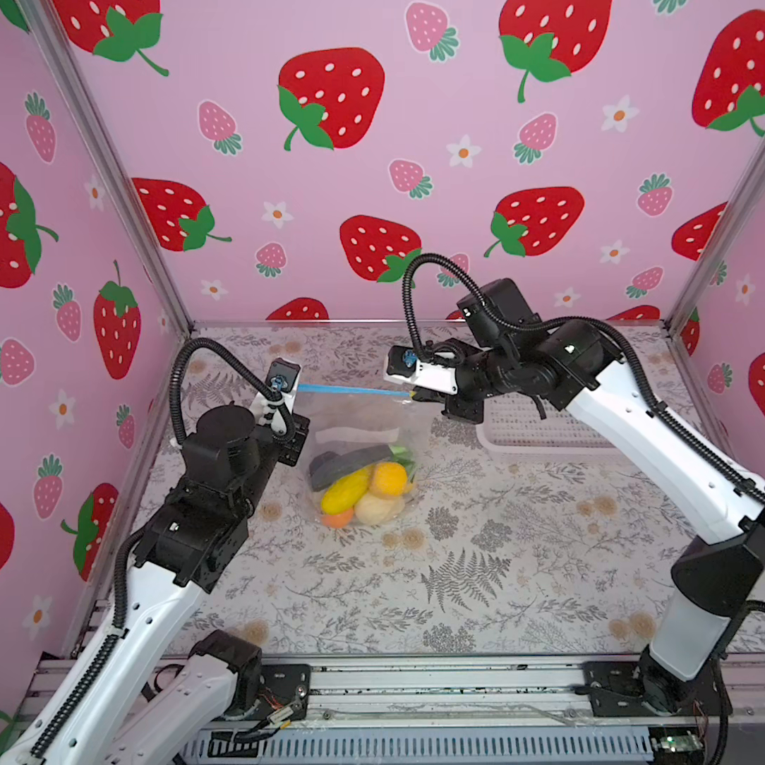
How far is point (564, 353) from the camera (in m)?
0.499
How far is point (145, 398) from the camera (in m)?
1.153
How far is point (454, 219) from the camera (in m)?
1.069
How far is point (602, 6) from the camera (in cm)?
78.2
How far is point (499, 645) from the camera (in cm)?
79.9
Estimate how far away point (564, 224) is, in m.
1.069
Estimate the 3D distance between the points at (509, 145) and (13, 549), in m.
1.029
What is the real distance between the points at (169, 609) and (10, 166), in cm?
66.4
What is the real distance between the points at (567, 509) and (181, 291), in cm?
96.2
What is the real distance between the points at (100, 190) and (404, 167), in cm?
56.1
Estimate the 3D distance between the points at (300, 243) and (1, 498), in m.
0.693
